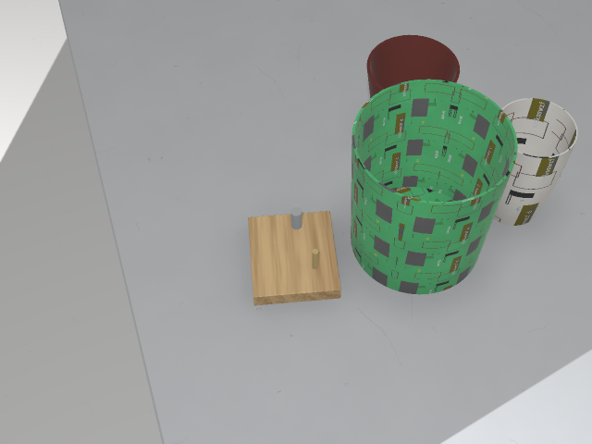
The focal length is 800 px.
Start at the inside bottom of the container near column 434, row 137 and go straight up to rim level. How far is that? 5.5 inches
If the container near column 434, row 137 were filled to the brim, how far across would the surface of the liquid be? 5.0 inches
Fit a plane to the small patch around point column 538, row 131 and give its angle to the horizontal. 88 deg
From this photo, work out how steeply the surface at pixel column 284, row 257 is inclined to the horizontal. 0 deg
